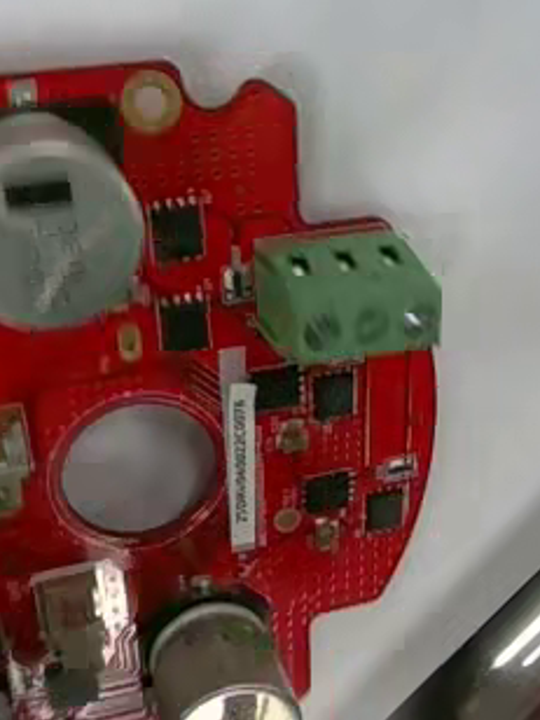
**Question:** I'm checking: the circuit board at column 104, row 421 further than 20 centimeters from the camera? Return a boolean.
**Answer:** False

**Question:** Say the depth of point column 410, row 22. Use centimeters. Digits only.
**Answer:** 9.7

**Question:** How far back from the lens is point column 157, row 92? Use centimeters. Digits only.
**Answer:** 9.1

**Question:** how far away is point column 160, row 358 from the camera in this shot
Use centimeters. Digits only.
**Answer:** 10.2

